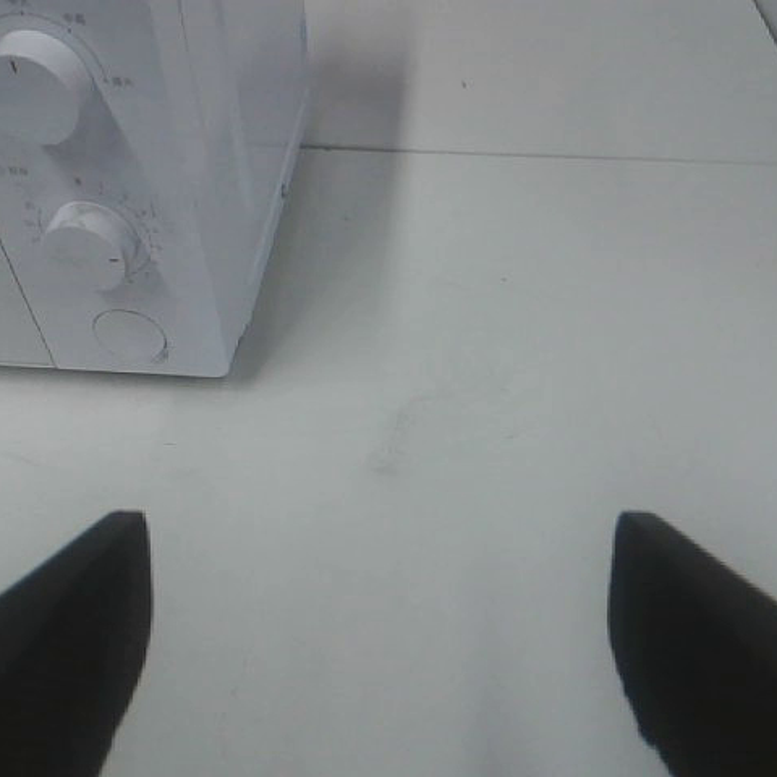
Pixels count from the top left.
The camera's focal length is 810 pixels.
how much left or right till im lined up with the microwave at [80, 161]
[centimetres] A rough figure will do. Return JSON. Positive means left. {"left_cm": 12}
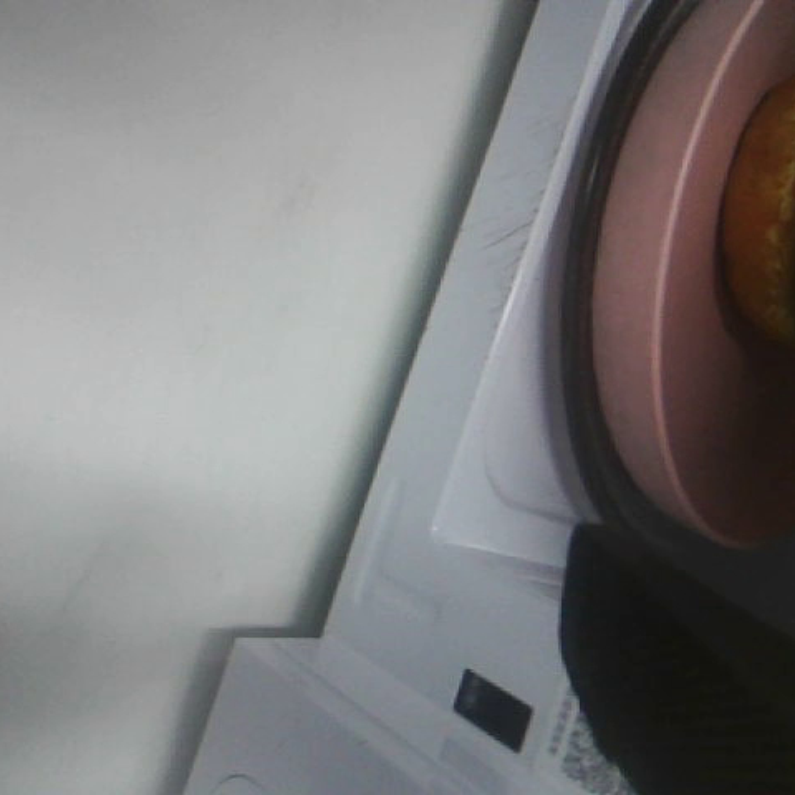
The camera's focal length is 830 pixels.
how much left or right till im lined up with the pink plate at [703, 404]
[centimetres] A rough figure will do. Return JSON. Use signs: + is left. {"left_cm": -16}
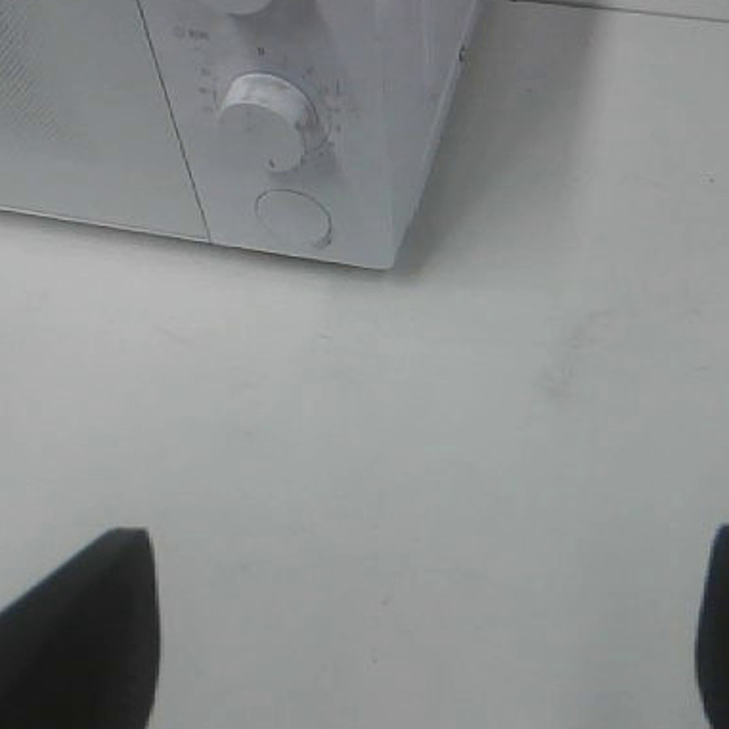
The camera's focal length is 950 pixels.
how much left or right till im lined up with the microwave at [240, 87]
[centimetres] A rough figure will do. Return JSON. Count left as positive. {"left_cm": 7}
